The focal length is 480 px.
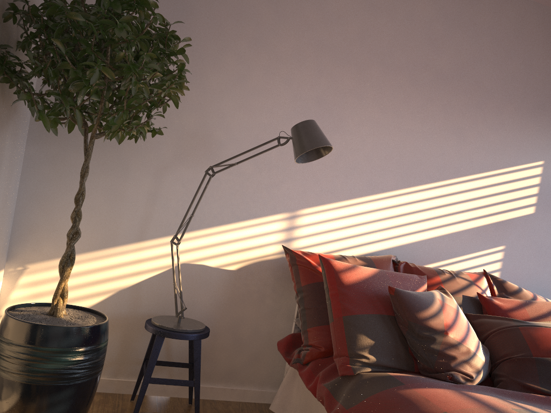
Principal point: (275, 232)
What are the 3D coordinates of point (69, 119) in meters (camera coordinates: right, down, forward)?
(-0.93, -0.51, 2.15)

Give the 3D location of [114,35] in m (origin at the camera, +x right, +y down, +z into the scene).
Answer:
(-0.58, -0.70, 1.70)

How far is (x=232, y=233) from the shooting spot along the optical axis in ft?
9.20

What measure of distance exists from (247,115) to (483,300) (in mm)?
1749

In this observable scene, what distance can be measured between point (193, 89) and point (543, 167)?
2.49 m

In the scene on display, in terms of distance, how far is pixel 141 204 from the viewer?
266 centimetres

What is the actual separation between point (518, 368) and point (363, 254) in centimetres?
111

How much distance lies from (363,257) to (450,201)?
2.73 feet

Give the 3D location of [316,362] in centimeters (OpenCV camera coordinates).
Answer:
(21, 66, 241)

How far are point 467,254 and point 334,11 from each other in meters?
1.80

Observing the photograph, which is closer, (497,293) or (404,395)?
(404,395)

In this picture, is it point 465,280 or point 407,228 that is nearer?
point 465,280

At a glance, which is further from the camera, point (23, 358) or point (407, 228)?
point (407, 228)

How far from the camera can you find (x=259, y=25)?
2771 mm

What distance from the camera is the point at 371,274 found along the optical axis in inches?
97.0

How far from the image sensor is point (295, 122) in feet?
9.40

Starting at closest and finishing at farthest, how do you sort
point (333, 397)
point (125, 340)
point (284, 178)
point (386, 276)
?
point (333, 397) < point (386, 276) < point (125, 340) < point (284, 178)

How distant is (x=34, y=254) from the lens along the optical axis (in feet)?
8.28

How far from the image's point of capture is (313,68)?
2.88m

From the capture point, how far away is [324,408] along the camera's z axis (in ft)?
7.73

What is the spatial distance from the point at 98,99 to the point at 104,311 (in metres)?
1.27

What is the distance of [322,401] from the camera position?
2.14m

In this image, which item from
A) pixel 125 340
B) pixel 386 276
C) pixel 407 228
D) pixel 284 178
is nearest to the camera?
pixel 386 276
